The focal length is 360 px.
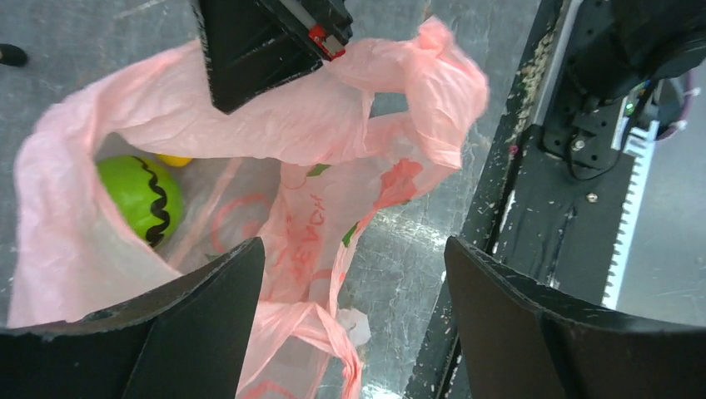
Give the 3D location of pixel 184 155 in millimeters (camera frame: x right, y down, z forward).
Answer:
(-112, -29, 231)

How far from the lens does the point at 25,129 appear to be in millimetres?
341

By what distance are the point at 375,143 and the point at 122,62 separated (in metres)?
0.296

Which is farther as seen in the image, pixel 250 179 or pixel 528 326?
pixel 250 179

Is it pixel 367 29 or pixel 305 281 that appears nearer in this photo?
pixel 305 281

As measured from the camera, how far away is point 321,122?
0.758 ft

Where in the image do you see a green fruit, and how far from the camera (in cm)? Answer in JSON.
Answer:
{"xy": [142, 195], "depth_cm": 27.1}

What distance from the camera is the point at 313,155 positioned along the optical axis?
9.47 inches

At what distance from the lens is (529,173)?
361 millimetres

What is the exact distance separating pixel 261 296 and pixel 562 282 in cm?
27.5

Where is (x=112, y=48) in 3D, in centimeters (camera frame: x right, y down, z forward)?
(-25.0, -15.5, 36.3)

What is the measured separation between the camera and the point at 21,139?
0.339 meters

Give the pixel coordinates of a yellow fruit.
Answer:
(174, 160)

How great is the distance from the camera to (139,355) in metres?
0.064

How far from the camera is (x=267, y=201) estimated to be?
34.0cm

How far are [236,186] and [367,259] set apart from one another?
14.2 cm

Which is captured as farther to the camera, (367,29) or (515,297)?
(367,29)

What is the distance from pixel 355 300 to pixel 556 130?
0.264 m

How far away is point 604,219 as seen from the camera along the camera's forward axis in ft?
1.164
